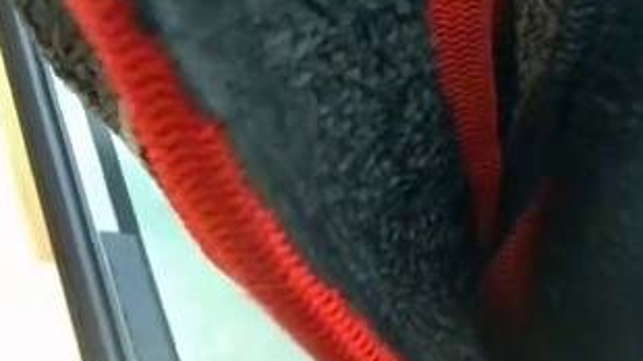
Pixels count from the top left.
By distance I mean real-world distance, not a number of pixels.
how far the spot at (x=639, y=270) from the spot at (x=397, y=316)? 23 mm
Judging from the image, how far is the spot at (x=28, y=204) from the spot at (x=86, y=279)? 63 mm
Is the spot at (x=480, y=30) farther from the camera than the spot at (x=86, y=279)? No
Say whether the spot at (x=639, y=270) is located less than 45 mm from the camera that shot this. No
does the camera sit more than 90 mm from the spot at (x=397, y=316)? No
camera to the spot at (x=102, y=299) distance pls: 456 mm
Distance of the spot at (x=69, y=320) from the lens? 450 mm
